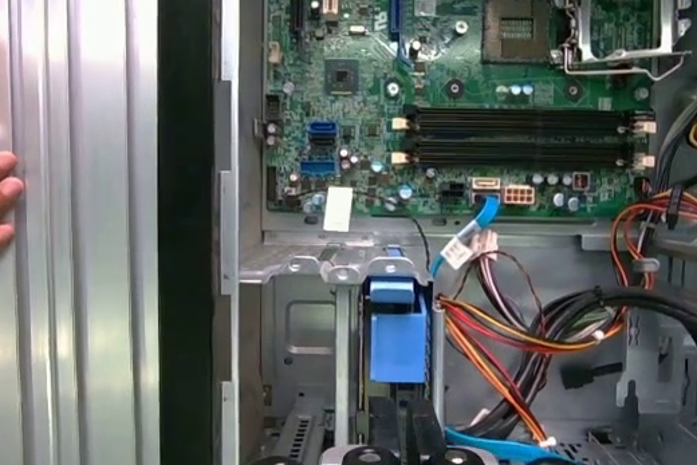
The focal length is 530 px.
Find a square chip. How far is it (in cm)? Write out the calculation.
Location: (514, 20)
Endpoints: (484, 28), (548, 33)
Apparent size = √((548 - 484)² + (33 - 28)²) = 64 px
True size ≈ 4.0 cm
Distance from the camera = focal length × true size / apparent size = 530 × 4.0 / 64 = 33.1 cm
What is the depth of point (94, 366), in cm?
36.5
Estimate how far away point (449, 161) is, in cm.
33.1
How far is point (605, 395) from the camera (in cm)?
35.7
